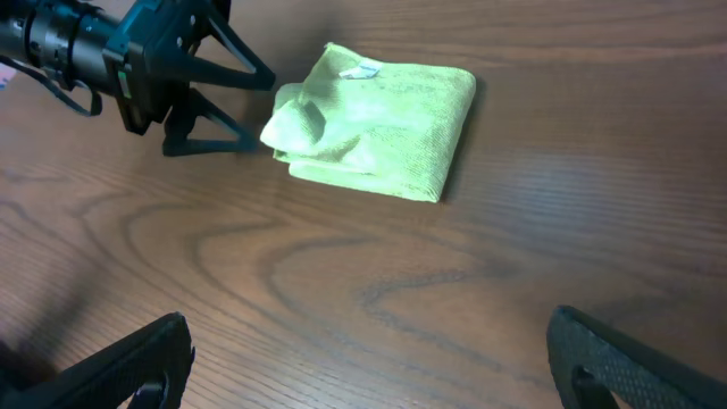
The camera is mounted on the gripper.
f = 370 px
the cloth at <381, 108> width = 161 millimeters
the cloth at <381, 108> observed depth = 286 millimeters
